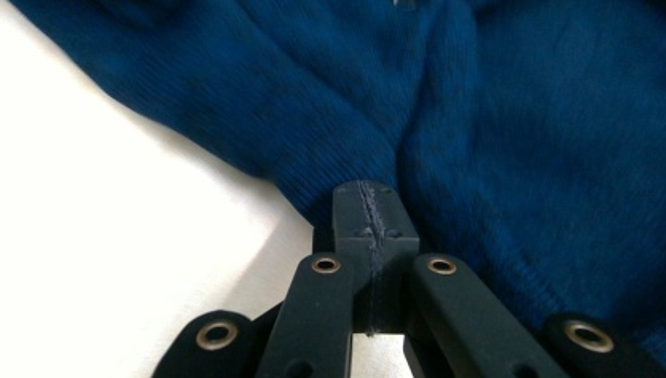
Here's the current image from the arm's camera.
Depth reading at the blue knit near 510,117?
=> 0.155 metres
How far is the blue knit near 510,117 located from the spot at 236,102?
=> 0.119 metres
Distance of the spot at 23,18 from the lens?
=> 0.141 metres
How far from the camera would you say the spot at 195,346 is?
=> 0.055 metres
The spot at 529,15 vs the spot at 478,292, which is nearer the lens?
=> The spot at 478,292
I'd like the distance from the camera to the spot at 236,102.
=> 0.113 metres
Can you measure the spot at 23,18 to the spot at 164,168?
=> 0.091 metres
